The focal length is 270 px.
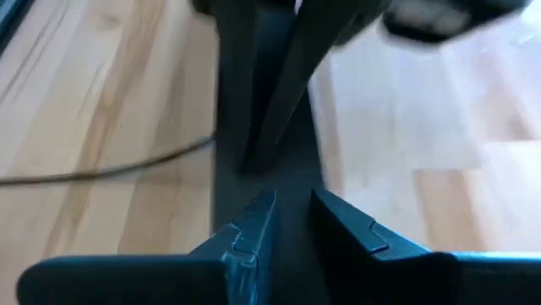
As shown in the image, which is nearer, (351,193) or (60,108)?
(351,193)

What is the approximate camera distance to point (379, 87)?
0.20 meters

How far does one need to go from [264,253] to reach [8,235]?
183 millimetres

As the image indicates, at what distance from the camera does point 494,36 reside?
21.9 centimetres

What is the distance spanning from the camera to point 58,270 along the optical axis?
3.4 centimetres

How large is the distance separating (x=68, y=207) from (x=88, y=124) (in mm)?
62

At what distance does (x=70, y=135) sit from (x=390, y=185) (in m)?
0.22

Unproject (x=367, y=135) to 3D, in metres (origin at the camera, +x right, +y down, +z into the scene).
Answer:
(0.064, -0.012, 0.183)

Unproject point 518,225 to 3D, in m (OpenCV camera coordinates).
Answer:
(0.140, 0.041, 0.154)

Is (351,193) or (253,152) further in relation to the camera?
(351,193)

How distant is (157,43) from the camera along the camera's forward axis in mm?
231

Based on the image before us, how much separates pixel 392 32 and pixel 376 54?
73 millimetres

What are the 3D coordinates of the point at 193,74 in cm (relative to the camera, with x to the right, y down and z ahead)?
(-6.1, -6.2, 21.3)

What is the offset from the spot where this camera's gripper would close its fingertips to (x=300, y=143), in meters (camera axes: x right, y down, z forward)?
(0.002, -0.023, 0.014)

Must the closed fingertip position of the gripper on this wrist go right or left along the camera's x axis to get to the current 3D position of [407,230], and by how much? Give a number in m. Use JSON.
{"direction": "right", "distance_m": 0.067}

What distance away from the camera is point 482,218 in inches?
6.16

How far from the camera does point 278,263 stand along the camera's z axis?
0.310 ft

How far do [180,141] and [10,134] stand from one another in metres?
0.12

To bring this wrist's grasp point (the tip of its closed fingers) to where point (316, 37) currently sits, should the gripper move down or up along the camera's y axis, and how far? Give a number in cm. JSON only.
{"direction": "up", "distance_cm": 6.0}

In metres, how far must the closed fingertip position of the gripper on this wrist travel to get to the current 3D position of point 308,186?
0.007

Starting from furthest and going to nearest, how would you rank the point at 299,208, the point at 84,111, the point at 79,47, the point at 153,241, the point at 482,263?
the point at 79,47, the point at 84,111, the point at 153,241, the point at 299,208, the point at 482,263

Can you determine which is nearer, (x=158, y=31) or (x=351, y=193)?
(x=351, y=193)

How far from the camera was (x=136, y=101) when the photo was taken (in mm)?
203

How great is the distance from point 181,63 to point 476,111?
0.725 feet

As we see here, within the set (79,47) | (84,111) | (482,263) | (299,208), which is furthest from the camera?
(79,47)

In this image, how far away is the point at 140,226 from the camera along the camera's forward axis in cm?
16.1

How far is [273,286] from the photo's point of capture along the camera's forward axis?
0.09 meters
